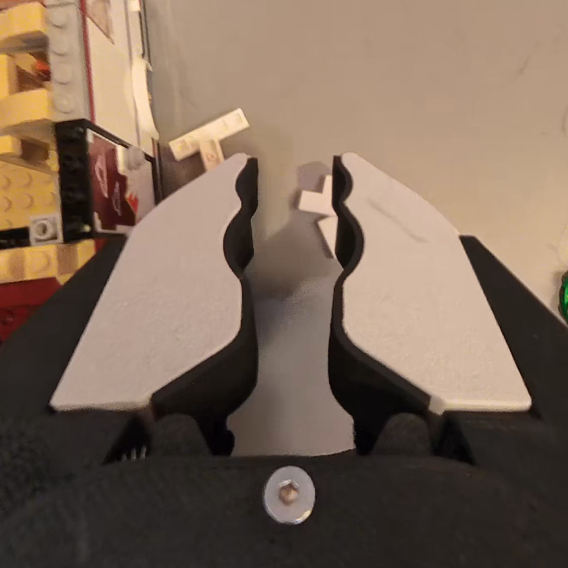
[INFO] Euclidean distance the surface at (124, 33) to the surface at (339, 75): 3 inches
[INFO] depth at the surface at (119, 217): 5 inches
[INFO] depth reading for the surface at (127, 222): 5 inches
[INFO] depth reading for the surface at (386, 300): 3 inches
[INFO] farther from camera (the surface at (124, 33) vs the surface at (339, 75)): the surface at (339, 75)
